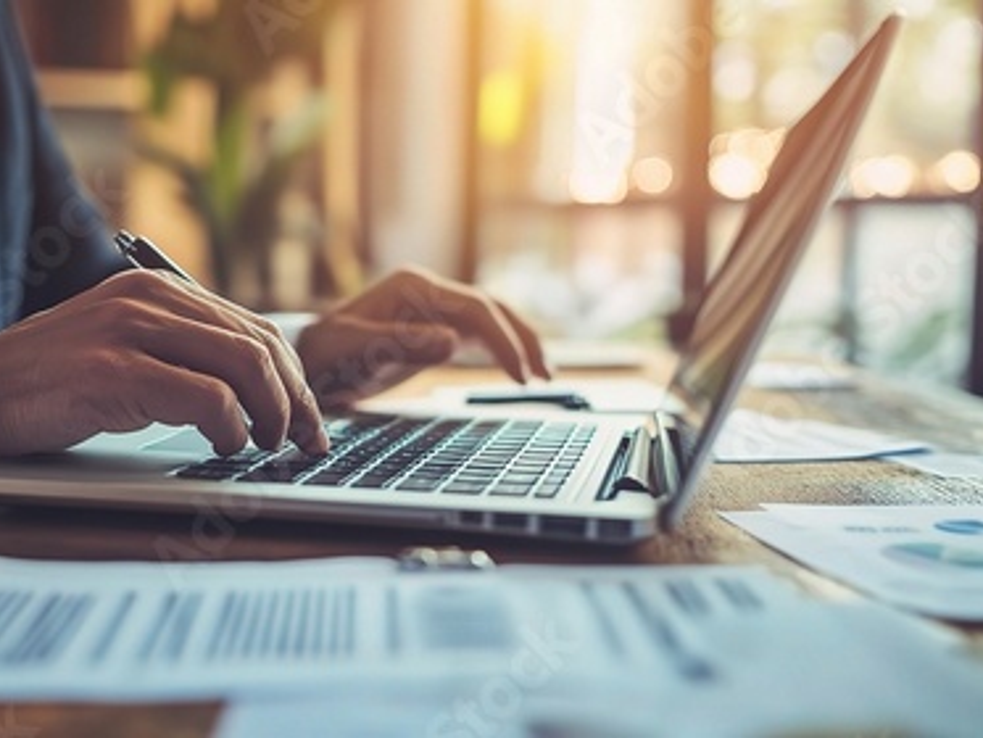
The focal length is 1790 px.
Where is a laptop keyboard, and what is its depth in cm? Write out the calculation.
Location: (420, 459)
Edge pixels: (177, 475), (583, 449)
Span in the image = sqrt((583 - 177)**2 + (475 - 449)**2) = 407 px
Physical span ~ 16.5 cm
Depth = focal length * physical span / span in the image = 1790 * 16.5 / 407 = 72.6 cm
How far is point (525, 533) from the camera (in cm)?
61.2
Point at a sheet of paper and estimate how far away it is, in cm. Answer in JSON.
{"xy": [264, 631], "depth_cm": 53.1}
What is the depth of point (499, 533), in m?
0.618
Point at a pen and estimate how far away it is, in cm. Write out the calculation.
Location: (146, 254)
Edge pixels: (114, 235), (193, 280)
Span in the image = sqrt((193 - 114)**2 + (280 - 235)**2) = 91 px
Physical span ~ 4.0 cm
Depth = focal length * physical span / span in the image = 1790 * 4.0 / 91 = 78.7 cm
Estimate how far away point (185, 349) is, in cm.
68.0
